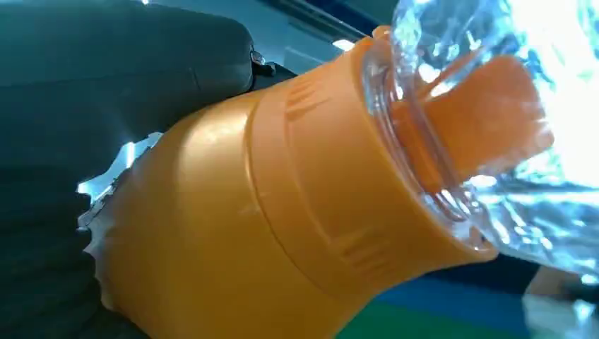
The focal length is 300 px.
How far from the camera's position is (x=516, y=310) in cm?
41.4

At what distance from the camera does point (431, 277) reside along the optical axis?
452 millimetres
